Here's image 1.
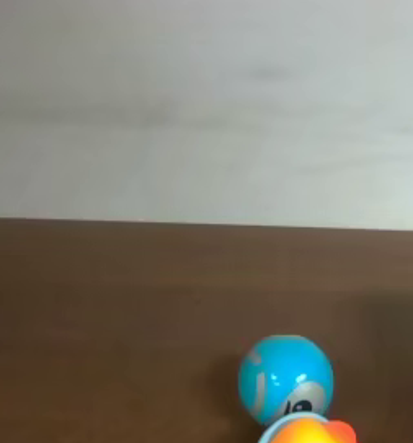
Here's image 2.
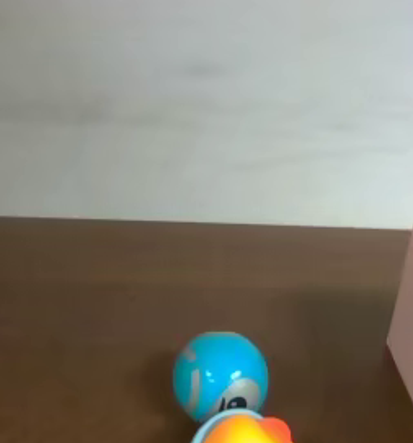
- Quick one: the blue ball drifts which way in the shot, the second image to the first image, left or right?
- right
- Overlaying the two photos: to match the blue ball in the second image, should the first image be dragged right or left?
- left
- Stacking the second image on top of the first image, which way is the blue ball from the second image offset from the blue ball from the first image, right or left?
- left
